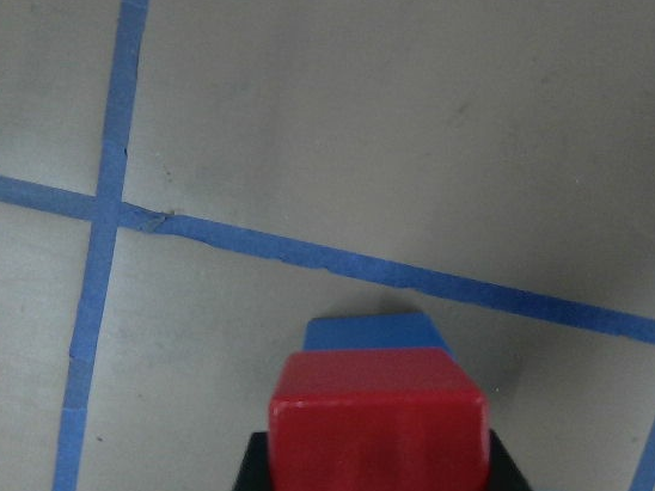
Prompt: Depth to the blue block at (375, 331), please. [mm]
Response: 199 mm

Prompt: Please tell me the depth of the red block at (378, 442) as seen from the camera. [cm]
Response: 12.4 cm

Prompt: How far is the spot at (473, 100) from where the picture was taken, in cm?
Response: 20.6 cm

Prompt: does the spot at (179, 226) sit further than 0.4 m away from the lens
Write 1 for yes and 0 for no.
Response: 0

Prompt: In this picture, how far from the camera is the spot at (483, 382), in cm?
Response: 22.3 cm

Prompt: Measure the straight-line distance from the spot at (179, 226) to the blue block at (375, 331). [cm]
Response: 8.5 cm

